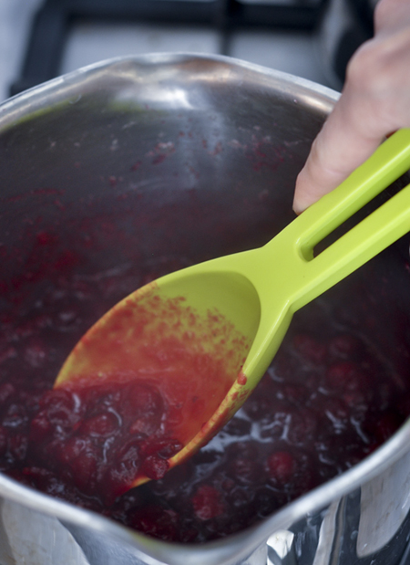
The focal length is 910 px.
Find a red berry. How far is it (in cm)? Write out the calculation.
Position in the image: (207, 503)
Edge pixels: (202, 485), (211, 517)
Apparent span = √((211 − 202)² + (517 − 485)²) = 33 px
Physical span ≈ 1.2 cm
Depth = focal length × physical span / apparent span = 910 × 1.2 / 33 = 33.1 cm
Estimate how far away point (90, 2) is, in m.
0.42
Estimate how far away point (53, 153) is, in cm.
31.7
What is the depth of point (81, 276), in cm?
37.6
